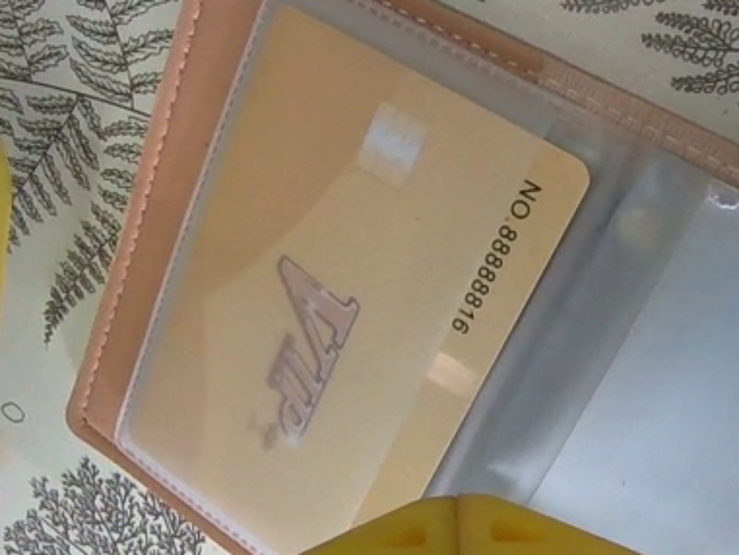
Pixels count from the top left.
how far is it the surface at <64, 26> to the surface at <691, 286>
I need it in inches. Return JSON.
Answer: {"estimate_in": 4.7}
Are the camera and the surface at <64, 26> more than 13 inches apart? Return JSON.
Answer: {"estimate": false}
Not the pixel distance, the real one: how far is the surface at <127, 162> from the surface at <542, 88> in inches? Return JSON.
Answer: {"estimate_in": 3.1}
Work out whether the surface at <212, 74> or the surface at <691, 286> is the more distant one. Return JSON.
Answer: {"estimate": "surface at <212, 74>"}
Estimate the distance between the camera and the surface at <127, 162>. I need it in inches. Return JSON.
Answer: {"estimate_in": 5.7}
Checking: how far is the surface at <542, 88> from my camera right now in inches? Return JSON.
Answer: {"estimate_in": 4.1}
